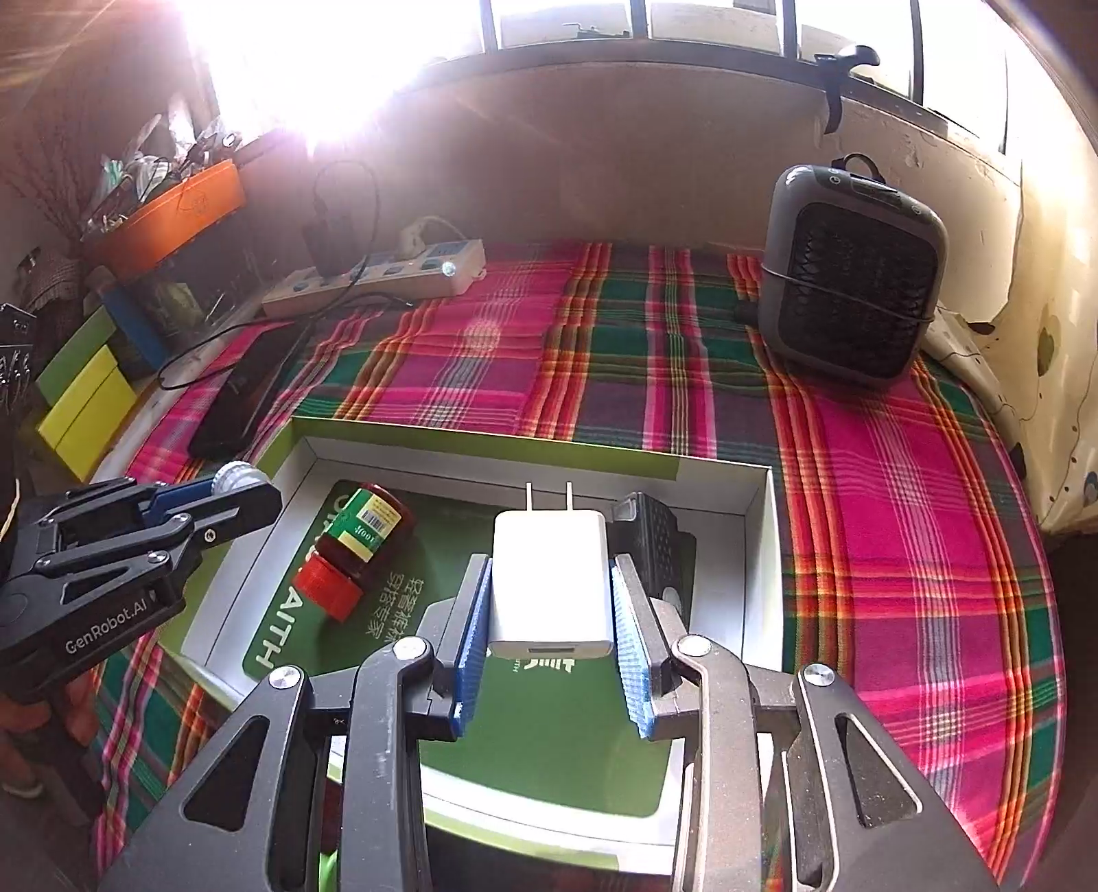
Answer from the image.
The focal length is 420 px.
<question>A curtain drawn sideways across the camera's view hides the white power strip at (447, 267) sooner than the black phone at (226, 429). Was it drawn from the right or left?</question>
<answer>Right</answer>
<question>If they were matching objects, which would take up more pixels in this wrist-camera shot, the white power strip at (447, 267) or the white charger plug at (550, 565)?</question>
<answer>The white charger plug</answer>
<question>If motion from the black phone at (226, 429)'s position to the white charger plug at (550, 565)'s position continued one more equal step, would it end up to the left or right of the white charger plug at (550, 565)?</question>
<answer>Right</answer>
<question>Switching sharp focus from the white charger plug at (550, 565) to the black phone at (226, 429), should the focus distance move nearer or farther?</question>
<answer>Farther</answer>
